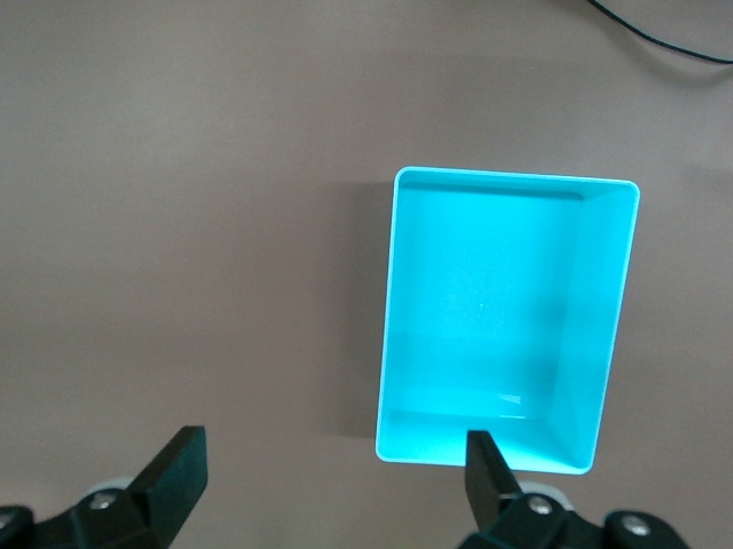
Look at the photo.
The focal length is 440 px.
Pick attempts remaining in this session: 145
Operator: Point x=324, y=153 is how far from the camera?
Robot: Approx. 529 mm
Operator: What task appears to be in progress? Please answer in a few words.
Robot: Possibly reaching towards a container.
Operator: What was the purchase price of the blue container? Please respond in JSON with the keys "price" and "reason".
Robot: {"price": null, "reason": "The purchase price cannot be determined from the photo."}
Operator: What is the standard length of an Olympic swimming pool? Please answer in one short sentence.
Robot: An Olympic swimming pool is 50 metres long.
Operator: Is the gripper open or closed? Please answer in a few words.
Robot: The gripper is open.
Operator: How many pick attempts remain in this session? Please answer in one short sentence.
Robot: There are 145 pick attempts remaining in this session.
